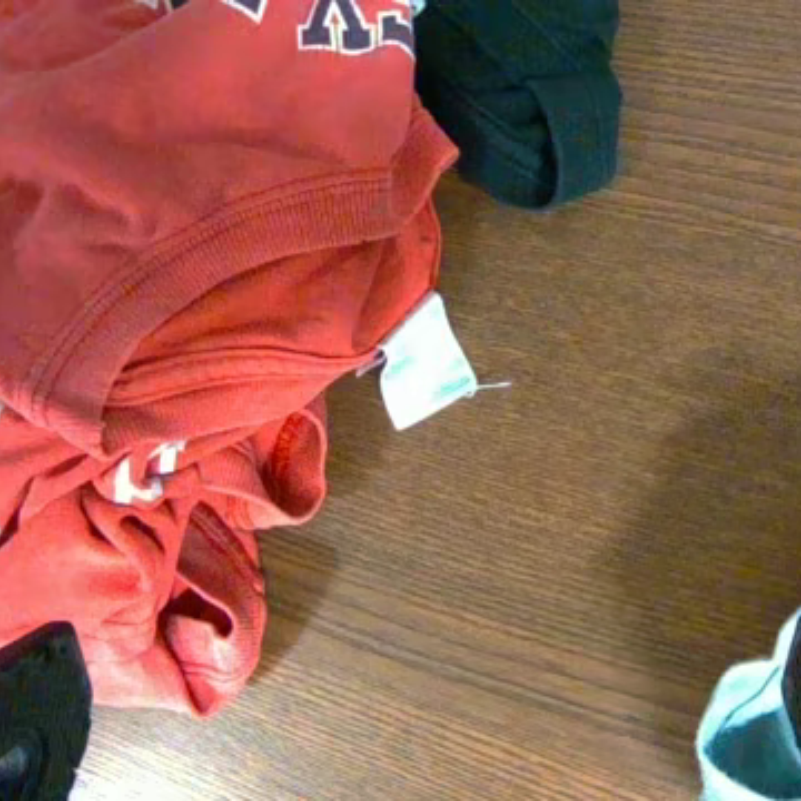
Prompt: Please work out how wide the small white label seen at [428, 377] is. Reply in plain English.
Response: Something like 28 millimeters.

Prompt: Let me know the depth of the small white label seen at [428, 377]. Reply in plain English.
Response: It's 247 millimeters away.

